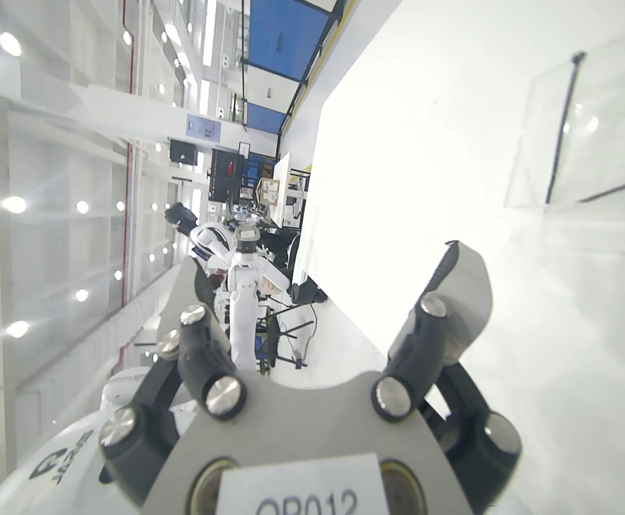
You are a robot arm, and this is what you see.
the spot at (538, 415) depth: 16 cm.
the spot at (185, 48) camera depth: 463 cm.
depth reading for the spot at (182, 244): 612 cm.
